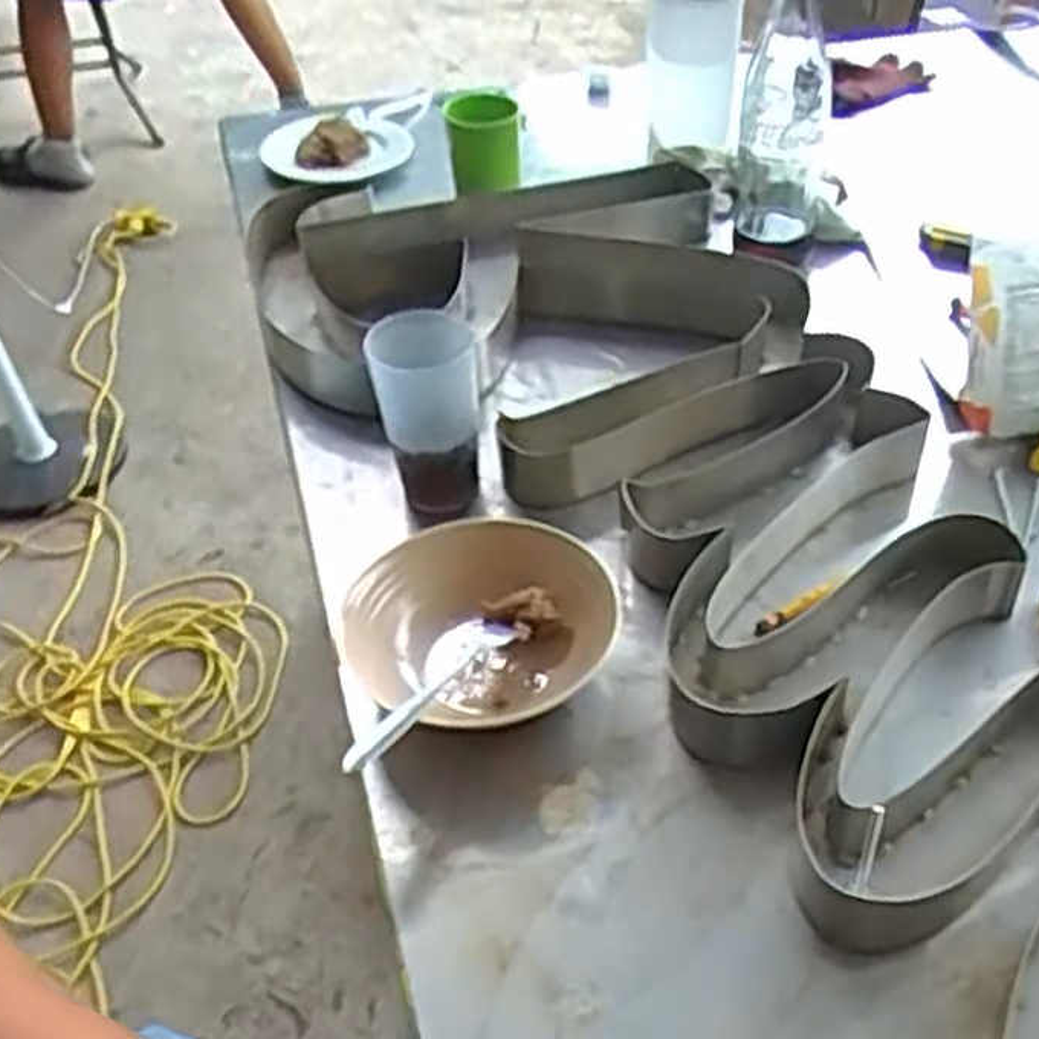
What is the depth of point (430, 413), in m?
0.791
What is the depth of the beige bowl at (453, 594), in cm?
72.9
